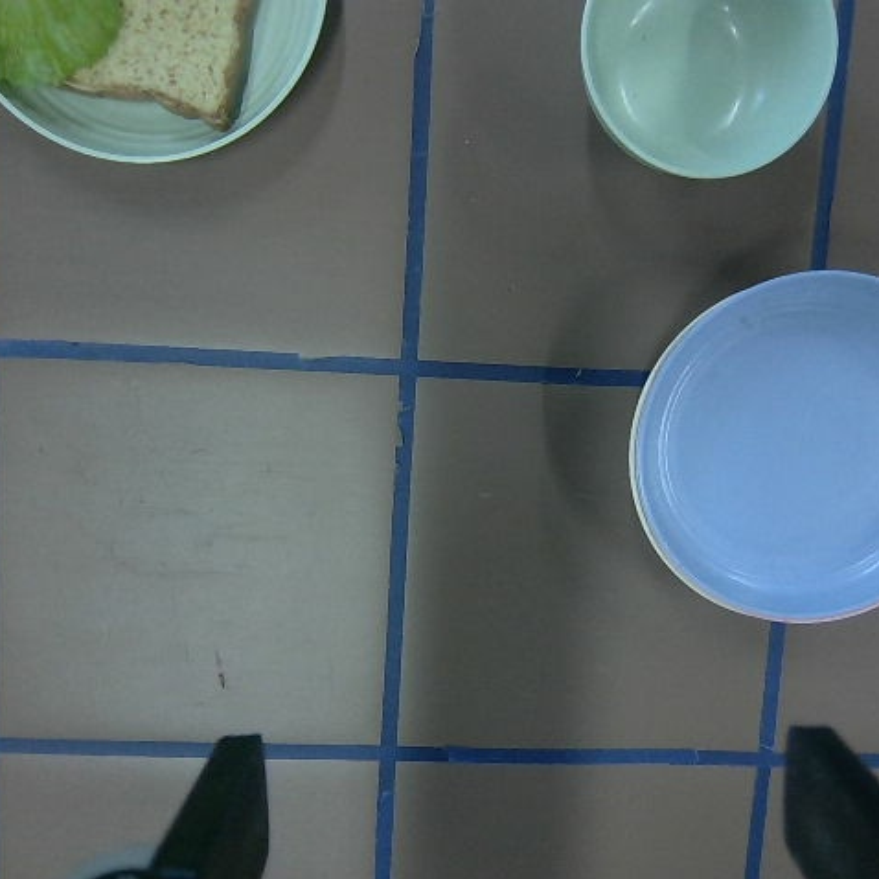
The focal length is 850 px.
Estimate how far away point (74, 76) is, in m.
0.45
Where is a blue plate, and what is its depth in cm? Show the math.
Pixel: (810, 445)
Endpoints: (748, 291), (874, 605)
Size in the image = sqrt((874 - 748)^2 + (605 - 291)^2) = 338 px
Physical size ≈ 20.3 cm
Distance from the camera = focal length * physical size / size in the image = 850 * 20.3 / 338 = 51.1 cm
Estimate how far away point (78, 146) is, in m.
0.46
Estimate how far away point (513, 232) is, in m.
0.50
